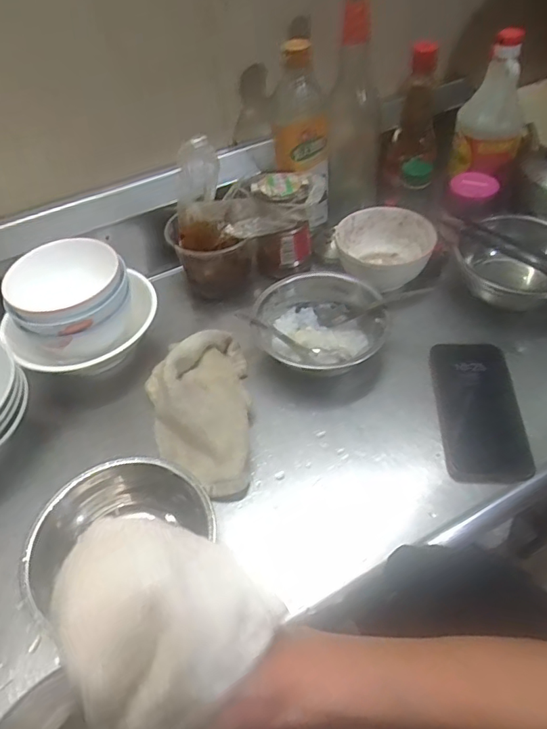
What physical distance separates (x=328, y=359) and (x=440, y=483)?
18.3 centimetres

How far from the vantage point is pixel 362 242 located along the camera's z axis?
714 mm

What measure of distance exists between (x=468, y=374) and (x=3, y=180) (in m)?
0.571

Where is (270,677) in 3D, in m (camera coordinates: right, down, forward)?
(-0.001, 0.143, 0.239)

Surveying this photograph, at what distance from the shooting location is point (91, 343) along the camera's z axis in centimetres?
60.1

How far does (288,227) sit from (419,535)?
1.208ft

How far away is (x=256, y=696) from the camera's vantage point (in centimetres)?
23.4

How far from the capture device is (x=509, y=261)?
654mm

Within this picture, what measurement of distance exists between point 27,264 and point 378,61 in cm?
51.5

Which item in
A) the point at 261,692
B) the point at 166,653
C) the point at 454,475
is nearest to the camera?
the point at 166,653

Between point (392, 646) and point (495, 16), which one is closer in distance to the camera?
point (392, 646)

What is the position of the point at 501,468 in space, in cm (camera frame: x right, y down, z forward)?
(21.8, 10.0, 49.9)

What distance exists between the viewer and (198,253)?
617 mm

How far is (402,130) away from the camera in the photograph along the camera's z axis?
710 millimetres

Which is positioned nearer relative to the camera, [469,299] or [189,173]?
[189,173]

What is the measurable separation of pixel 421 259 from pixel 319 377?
0.656ft

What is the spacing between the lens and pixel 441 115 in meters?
0.749

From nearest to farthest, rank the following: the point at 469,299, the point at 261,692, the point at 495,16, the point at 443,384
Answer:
the point at 261,692
the point at 443,384
the point at 469,299
the point at 495,16

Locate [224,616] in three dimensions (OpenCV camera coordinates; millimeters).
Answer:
(-21, 110, 229)

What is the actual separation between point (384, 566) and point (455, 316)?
37.1cm

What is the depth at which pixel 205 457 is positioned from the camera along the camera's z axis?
0.503m

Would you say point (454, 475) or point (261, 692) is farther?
point (454, 475)

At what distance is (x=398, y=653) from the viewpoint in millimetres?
276
